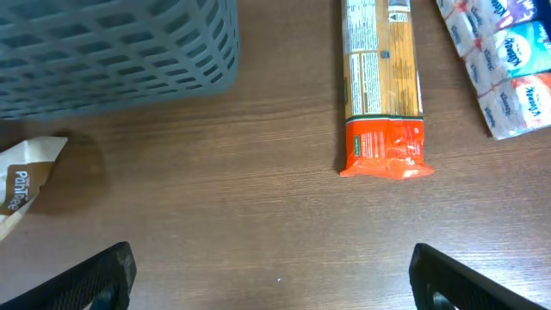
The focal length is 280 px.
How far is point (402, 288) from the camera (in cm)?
30.9
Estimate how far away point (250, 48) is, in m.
0.385
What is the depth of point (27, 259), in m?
0.373
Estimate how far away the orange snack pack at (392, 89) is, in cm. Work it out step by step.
Real size: about 8.6 cm
Endpoints: (345, 89), (419, 89)
Size in pixels = 419 - 345 = 74 px
Depth = focal length * real size / size in pixels = 280 * 8.6 / 74 = 32.5 cm
